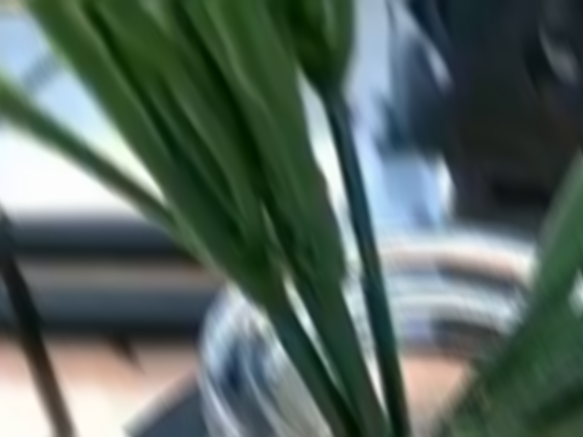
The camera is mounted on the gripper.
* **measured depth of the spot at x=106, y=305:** 348 mm.
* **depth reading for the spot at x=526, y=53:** 262 mm.
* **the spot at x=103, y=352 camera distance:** 341 mm.
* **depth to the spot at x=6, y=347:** 351 mm.
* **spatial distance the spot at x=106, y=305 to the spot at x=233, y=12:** 298 mm.
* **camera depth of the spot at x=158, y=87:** 66 mm.
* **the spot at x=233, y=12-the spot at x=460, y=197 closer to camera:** The spot at x=233, y=12.
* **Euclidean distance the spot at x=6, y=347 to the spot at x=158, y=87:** 308 mm.
